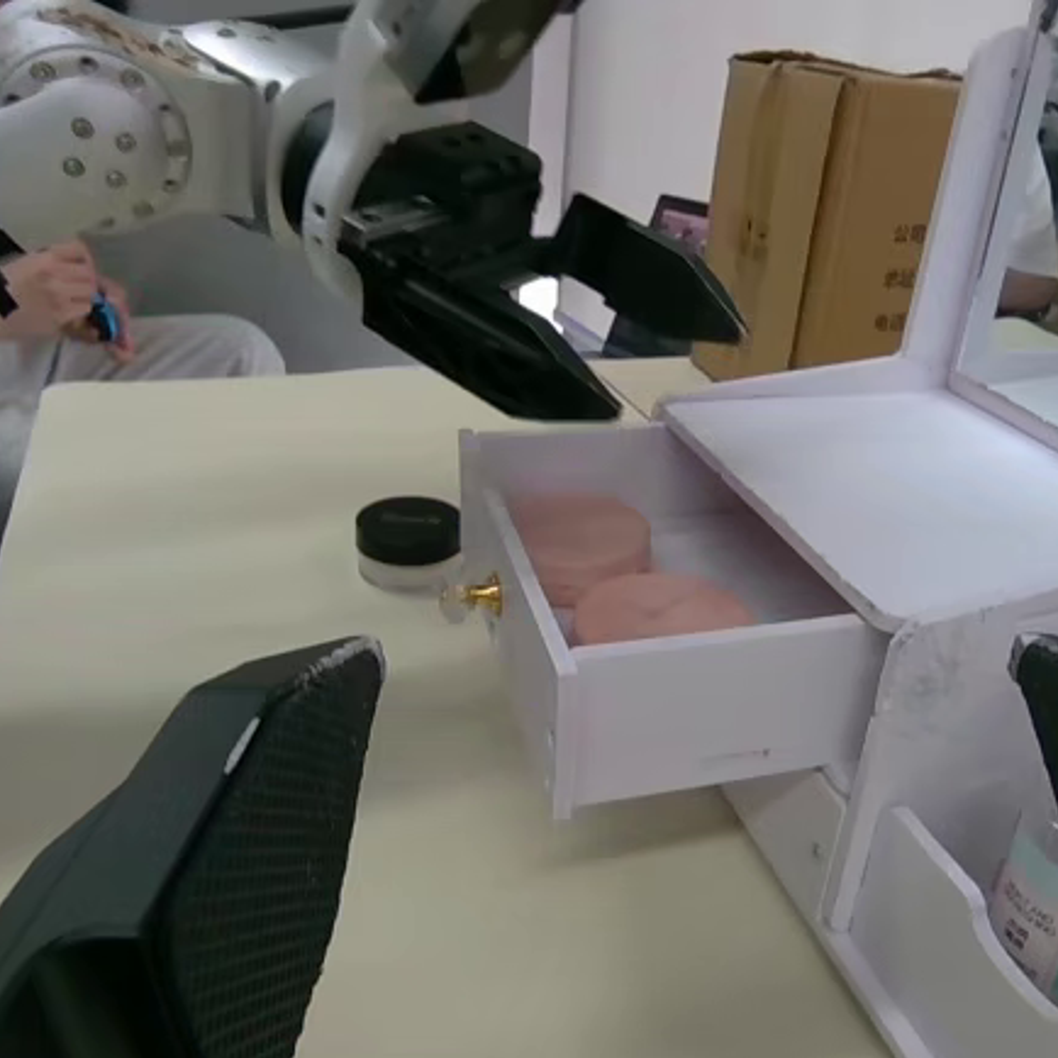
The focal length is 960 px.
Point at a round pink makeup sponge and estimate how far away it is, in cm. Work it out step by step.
Pixel: (635, 608)
Opposite edges: (575, 615), (733, 595)
Size in pixels = sqrt((733 - 575)^2 + (615 - 595)^2) = 159 px
True size: about 5.3 cm
Distance from the camera = focal length * true size / size in pixels = 960 * 5.3 / 159 = 32.0 cm
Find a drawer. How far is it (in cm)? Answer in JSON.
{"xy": [656, 717], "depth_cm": 24.9}
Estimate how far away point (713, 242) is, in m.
0.751
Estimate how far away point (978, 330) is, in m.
0.392
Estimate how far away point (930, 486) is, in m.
0.308
